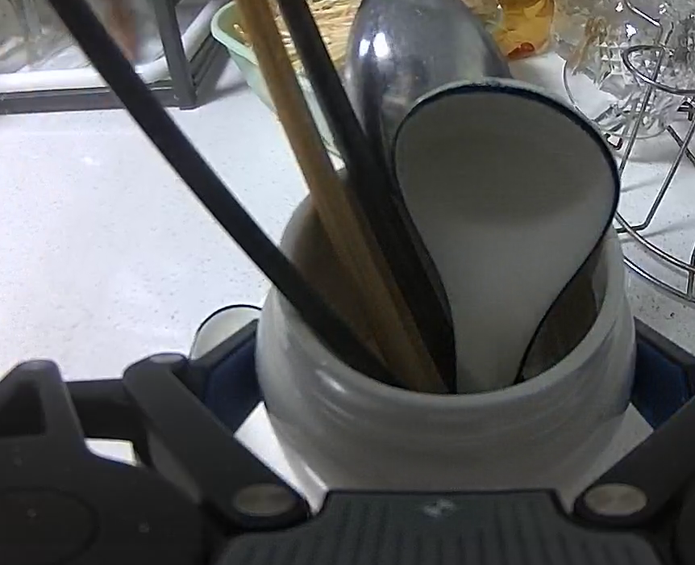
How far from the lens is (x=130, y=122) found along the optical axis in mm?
366

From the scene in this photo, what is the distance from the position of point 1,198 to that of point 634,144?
381mm

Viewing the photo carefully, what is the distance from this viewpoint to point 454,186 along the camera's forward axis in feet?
0.33

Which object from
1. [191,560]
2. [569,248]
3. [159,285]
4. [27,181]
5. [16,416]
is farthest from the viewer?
[27,181]

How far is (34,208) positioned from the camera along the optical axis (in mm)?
322

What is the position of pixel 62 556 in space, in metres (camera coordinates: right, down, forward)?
(-0.029, 0.028, 0.051)

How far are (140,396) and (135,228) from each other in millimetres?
239

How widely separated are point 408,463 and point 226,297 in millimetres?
190

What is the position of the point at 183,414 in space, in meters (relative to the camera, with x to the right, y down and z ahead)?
(-0.023, 0.019, 0.079)

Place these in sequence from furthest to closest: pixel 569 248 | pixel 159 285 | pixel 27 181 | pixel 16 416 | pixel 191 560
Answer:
pixel 27 181, pixel 159 285, pixel 569 248, pixel 16 416, pixel 191 560

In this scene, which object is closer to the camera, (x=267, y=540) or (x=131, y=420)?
(x=267, y=540)

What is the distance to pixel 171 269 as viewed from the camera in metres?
0.28

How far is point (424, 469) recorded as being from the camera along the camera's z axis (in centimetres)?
9.1

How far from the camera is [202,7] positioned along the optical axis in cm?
42.0

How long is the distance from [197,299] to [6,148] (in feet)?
0.72

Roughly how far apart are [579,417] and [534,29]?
0.35 metres

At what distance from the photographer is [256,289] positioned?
0.888ft

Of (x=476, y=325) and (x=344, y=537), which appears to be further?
(x=476, y=325)

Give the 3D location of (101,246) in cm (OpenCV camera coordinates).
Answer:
(-13.1, -1.5, 29.8)

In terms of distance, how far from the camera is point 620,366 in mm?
92

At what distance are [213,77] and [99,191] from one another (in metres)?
0.12

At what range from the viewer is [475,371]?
0.347 feet

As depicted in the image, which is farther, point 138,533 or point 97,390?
point 97,390
